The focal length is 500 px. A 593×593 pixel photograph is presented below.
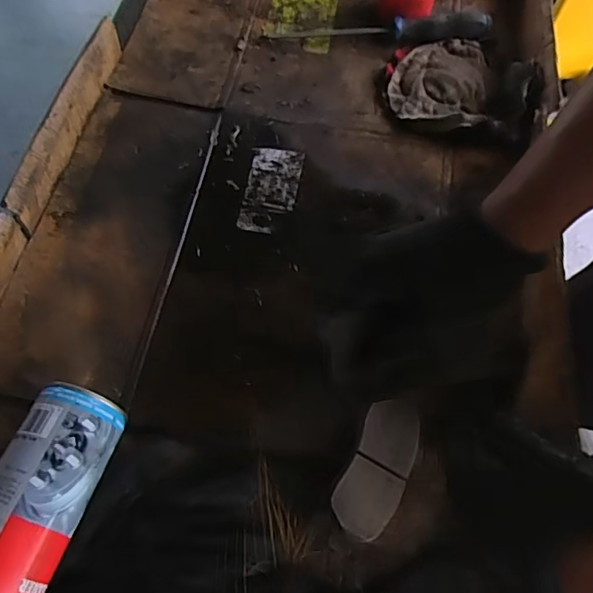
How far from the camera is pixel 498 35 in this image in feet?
1.845

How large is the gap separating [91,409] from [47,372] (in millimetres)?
86

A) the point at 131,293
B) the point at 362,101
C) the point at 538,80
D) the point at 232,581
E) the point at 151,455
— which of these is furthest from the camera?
the point at 362,101

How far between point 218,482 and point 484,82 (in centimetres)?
47.3

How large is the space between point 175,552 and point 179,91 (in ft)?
1.465

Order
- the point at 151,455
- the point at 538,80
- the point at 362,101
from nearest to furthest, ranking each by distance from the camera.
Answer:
the point at 151,455 < the point at 538,80 < the point at 362,101

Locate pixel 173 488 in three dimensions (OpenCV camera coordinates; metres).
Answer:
(-0.089, 0.140, 0.360)

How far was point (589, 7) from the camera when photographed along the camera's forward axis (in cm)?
129.0

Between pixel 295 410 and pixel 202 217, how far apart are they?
0.206 metres

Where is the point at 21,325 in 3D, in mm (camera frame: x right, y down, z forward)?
(-232, 24, 415)

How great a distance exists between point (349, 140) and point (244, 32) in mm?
202

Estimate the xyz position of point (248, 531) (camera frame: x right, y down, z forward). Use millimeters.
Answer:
(-35, 169, 358)

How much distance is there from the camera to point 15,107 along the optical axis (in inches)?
66.76

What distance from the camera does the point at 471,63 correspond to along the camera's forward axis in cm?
54.8

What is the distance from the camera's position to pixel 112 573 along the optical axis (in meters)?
0.332

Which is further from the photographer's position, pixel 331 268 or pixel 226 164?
pixel 226 164

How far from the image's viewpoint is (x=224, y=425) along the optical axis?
392 millimetres

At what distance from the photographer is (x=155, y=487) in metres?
0.358

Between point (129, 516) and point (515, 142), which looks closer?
point (129, 516)

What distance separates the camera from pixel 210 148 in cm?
51.5

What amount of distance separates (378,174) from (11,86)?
1754mm

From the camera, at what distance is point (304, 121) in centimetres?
53.0

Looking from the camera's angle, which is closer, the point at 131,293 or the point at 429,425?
the point at 429,425
